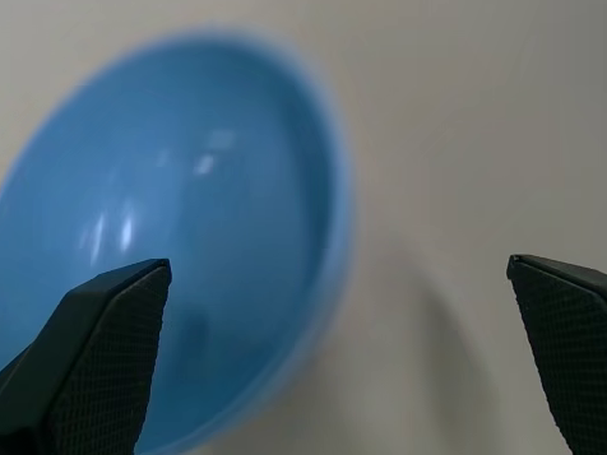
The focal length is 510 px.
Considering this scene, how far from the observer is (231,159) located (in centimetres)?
19.5

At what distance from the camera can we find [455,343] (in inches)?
5.95

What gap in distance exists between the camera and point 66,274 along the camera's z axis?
19.6cm

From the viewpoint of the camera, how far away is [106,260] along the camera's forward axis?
0.660 ft

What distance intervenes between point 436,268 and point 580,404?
0.271 ft

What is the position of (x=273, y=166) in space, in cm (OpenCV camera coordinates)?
(-1.1, -2.2, 18.4)

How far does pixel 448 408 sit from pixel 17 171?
0.585 feet

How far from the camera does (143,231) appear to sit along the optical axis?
203 mm

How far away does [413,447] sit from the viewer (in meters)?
0.145

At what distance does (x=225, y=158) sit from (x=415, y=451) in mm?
123

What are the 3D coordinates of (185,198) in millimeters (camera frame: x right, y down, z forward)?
(-47, -12, 201)

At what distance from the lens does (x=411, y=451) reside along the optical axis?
0.145m

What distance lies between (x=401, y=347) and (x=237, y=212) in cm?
7.7

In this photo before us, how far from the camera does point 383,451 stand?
14.8cm

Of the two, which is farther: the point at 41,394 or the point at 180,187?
the point at 180,187

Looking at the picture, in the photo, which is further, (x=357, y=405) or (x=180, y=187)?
(x=180, y=187)

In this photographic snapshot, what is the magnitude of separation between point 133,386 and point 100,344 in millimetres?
16

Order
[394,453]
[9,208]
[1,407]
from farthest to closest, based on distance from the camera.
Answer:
[9,208]
[394,453]
[1,407]

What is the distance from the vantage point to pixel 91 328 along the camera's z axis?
68 millimetres

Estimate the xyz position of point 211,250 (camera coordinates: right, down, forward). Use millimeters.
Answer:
(-35, 9, 190)

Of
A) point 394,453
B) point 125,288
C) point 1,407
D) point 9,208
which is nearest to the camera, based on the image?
point 1,407

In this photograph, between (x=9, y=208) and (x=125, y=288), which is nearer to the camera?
(x=125, y=288)

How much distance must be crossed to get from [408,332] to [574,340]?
78 mm
